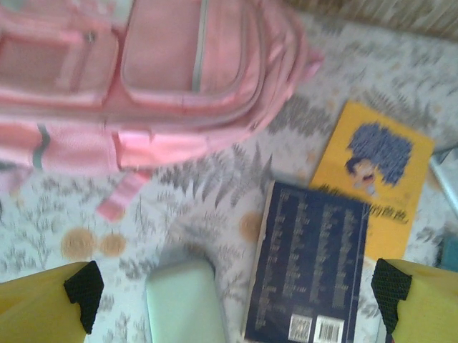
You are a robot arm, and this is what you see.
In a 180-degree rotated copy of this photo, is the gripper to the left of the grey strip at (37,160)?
yes

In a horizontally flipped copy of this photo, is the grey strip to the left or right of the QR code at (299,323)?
right

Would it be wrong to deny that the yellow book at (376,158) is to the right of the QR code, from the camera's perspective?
yes

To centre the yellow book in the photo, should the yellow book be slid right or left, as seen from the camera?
left

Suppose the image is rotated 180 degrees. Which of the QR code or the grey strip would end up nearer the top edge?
the QR code

